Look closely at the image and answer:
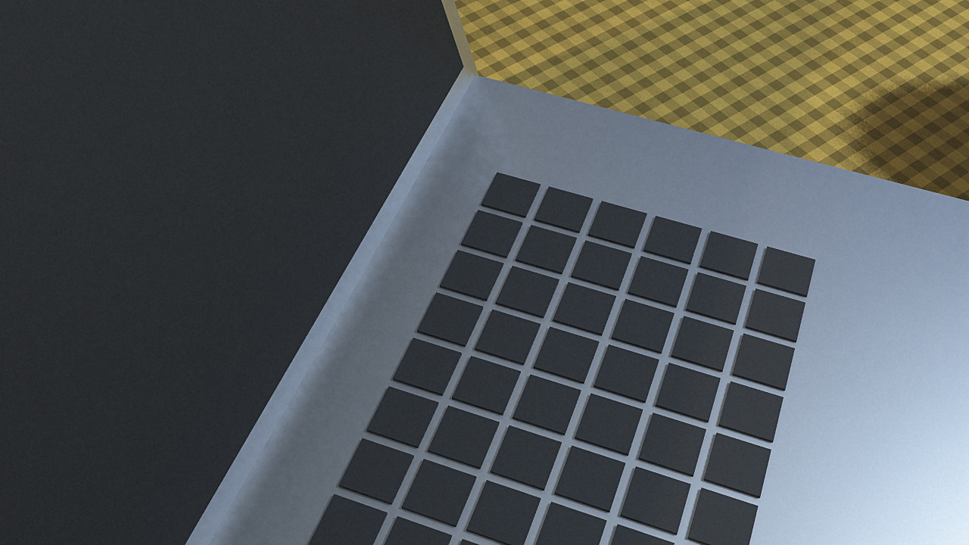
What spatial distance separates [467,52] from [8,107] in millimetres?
212

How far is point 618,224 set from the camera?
37.1 cm

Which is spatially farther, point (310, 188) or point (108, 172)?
point (310, 188)

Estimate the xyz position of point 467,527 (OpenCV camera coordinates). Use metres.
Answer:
(-0.005, 0.069, 0.300)

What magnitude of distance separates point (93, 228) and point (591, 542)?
0.15m

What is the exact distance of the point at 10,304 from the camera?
0.758 feet

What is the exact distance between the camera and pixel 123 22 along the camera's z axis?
25.4 centimetres

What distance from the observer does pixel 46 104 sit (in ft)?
0.77

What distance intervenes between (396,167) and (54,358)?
0.501 feet

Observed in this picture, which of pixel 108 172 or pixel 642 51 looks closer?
pixel 108 172

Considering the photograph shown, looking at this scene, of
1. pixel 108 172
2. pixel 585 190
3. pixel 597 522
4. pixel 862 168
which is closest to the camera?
pixel 108 172

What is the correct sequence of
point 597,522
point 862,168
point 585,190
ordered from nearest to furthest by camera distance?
point 597,522 → point 585,190 → point 862,168

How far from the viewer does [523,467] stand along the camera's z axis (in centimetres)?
31.2

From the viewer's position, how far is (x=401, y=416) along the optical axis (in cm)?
32.2

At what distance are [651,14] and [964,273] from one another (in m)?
0.17

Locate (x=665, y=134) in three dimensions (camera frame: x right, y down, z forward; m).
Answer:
(0.066, -0.050, 0.400)

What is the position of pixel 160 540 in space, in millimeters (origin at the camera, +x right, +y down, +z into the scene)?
(-82, 68, 279)

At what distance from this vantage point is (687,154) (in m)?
0.39

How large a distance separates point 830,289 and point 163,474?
212 millimetres

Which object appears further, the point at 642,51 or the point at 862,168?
the point at 642,51

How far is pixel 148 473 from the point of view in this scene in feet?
0.90

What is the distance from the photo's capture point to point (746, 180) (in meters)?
0.39

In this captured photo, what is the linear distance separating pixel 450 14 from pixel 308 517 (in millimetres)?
189
